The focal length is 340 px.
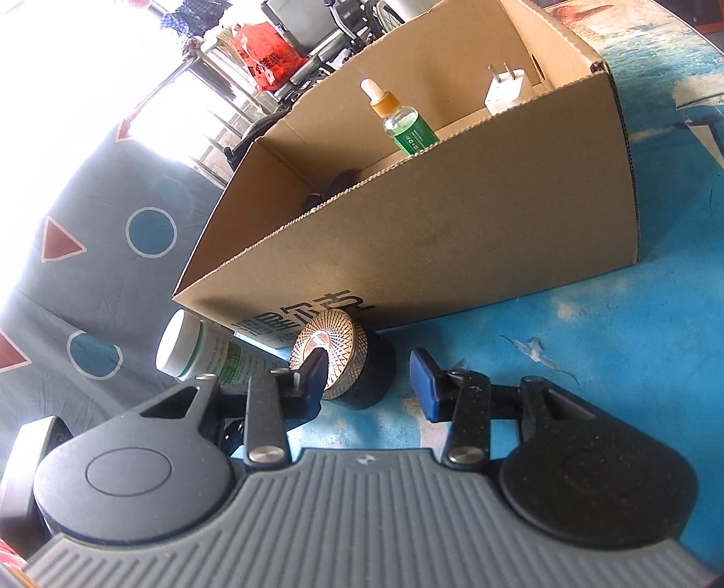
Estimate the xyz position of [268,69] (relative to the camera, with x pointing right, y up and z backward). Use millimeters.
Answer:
(-416, 871, -1184)

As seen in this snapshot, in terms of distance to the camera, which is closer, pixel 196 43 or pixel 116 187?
pixel 116 187

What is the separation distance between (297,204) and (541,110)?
34.5 cm

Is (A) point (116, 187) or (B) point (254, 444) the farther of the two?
(A) point (116, 187)

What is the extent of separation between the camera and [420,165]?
0.112 meters

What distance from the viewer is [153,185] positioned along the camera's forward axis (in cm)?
120.1

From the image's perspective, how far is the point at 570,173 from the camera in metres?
0.103

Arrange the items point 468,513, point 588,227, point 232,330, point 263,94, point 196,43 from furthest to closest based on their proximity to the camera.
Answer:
point 263,94
point 196,43
point 232,330
point 588,227
point 468,513

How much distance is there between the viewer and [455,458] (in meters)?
0.056

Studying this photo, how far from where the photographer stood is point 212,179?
57.75 inches

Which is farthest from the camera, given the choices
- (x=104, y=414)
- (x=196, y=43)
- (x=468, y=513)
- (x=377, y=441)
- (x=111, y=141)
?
(x=196, y=43)

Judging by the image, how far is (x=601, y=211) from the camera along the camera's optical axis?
11.5cm

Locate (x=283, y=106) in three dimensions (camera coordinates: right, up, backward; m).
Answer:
(-0.380, 0.768, -1.357)

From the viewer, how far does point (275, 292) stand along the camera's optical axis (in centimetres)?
21.2

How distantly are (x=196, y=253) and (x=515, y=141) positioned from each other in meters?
0.279

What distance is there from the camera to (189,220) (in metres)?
1.319

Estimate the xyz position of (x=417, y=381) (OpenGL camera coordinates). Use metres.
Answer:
(0.018, -0.038, -0.119)

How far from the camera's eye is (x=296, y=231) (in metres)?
0.153

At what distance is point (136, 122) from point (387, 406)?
64.78 inches

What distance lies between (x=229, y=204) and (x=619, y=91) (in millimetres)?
385

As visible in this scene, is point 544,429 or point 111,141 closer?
point 544,429

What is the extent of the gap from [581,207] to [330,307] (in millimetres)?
161

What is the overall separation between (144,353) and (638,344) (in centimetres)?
138.1
